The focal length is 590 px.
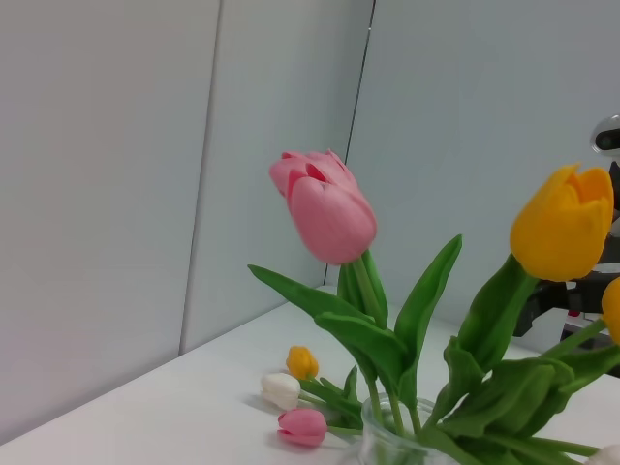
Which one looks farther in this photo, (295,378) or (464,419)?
(295,378)

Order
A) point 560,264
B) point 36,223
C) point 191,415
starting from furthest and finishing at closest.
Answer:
point 191,415 → point 36,223 → point 560,264

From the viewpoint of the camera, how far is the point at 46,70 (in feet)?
1.587

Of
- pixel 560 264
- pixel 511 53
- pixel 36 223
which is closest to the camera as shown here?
pixel 560 264

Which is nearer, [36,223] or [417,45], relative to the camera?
[36,223]

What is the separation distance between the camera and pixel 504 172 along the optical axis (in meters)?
1.024

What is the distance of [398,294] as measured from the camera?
1.174 m

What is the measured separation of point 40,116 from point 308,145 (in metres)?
0.536

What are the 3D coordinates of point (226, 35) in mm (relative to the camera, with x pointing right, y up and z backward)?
(-97, 238, -694)

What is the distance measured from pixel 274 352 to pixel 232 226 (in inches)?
7.11

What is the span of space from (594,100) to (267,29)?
0.534 metres

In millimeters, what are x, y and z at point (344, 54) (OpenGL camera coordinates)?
(60, 315, -1015)

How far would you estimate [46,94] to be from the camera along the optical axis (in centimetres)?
49.0

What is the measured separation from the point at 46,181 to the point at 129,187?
0.105 meters

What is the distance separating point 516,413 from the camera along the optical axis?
0.247m

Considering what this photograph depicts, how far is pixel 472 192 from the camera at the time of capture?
1057 millimetres

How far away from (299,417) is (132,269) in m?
0.238

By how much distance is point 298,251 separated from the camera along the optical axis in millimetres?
1049

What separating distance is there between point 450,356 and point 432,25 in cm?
90.2

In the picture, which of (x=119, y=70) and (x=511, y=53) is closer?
(x=119, y=70)

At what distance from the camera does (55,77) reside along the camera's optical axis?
0.493 metres

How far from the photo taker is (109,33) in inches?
21.04

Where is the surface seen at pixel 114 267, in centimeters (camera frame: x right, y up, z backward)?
(-20.1, -3.0, -61.6)
